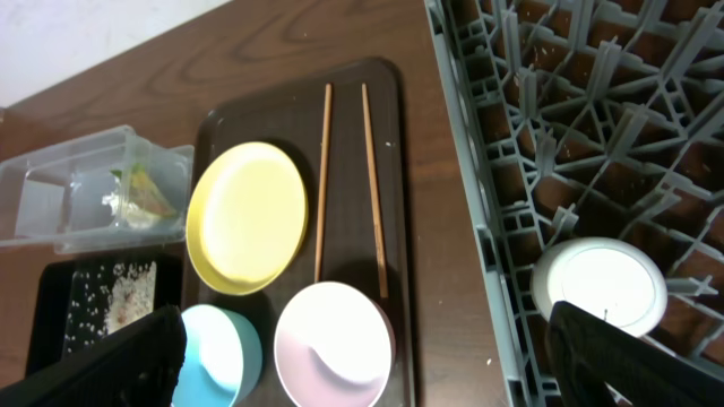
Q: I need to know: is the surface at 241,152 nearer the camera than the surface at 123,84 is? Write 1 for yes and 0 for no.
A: 1
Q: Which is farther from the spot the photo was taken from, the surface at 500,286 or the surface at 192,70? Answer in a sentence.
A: Between the surface at 500,286 and the surface at 192,70, the one lying at greater depth is the surface at 192,70.
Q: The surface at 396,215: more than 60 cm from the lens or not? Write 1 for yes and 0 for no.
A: 0
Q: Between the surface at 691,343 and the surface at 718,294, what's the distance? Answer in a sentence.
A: Between the surface at 691,343 and the surface at 718,294, the distance is 3.9 cm.
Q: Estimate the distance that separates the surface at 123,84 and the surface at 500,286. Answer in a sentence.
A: The estimated distance from the surface at 500,286 to the surface at 123,84 is 71.1 cm.
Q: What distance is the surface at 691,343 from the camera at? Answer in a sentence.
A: The range from the camera to the surface at 691,343 is 25.7 cm.
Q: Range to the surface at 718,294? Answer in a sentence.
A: Relative to the camera, the surface at 718,294 sits at a depth of 25.3 cm.
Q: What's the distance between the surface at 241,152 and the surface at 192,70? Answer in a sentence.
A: Taking depth into account, the surface at 241,152 and the surface at 192,70 are 21.2 cm apart.
